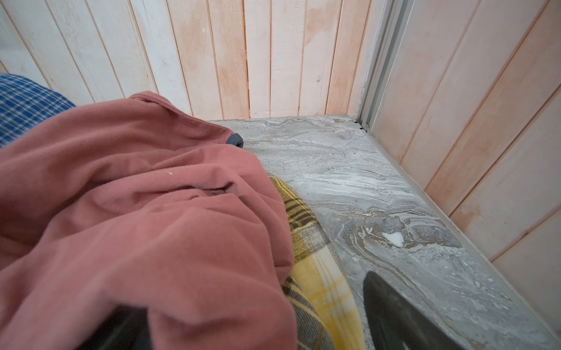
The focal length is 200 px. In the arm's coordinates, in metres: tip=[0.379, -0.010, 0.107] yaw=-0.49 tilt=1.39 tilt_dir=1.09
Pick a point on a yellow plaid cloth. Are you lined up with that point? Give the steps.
Yellow plaid cloth: at (316, 289)
Spot straight below the gripper: (269, 345)
Gap right in the image ≈ 0.037 m
Gap up in the image ≈ 0.022 m
Image right, in the arm's axes = (cos(yaw), sin(yaw)) = (cos(-0.49), sin(-0.49)) = (0.882, -0.471)
Image up, in the arm's axes = (-sin(yaw), cos(yaw)) = (0.471, 0.882)
Move = gap right × image right + gap up × image up = 0.037 × (0.882, -0.471) + 0.022 × (0.471, 0.882) = (0.043, 0.002) m
Goal = tip + move = (0.379, -0.010) + (0.043, 0.002) = (0.422, -0.008) m
Length of the move = √(0.043² + 0.002²) = 0.043 m
Lined up (within 0.02 m)? 0.043 ≥ 0.02, so no
